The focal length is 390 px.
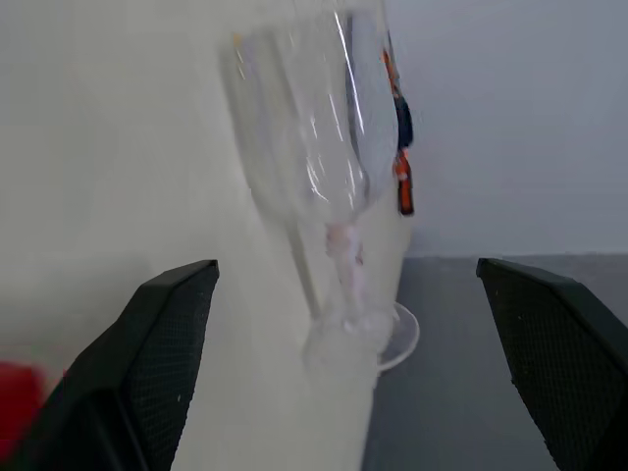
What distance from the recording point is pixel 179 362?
0.074 metres

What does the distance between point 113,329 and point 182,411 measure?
0.023 meters

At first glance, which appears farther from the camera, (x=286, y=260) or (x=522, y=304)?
(x=286, y=260)

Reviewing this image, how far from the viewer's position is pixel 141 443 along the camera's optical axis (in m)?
0.060

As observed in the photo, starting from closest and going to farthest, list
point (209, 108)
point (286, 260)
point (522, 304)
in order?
point (522, 304) < point (209, 108) < point (286, 260)

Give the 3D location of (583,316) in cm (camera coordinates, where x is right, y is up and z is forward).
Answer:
(4.7, -1.4, 6.6)

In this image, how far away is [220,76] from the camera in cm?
17.9

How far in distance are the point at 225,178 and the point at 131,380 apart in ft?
0.432

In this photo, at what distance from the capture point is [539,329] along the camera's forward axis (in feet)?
0.249

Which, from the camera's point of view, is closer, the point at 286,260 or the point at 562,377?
the point at 562,377

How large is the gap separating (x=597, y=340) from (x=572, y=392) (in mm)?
11

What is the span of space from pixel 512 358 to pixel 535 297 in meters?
0.019

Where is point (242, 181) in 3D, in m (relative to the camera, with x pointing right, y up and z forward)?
(-0.033, 0.027, 0.192)

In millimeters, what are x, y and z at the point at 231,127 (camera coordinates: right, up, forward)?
(-37, 51, 185)

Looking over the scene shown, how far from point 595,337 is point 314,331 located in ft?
0.709

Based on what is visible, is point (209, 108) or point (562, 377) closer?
point (562, 377)

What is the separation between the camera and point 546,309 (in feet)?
0.241

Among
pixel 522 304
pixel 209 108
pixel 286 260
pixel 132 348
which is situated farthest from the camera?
pixel 286 260

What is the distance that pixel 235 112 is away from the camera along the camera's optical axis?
0.189m

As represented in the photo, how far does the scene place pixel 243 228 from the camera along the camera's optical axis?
0.191 m

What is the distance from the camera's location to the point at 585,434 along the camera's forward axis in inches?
2.50

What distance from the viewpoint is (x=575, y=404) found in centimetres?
6.5
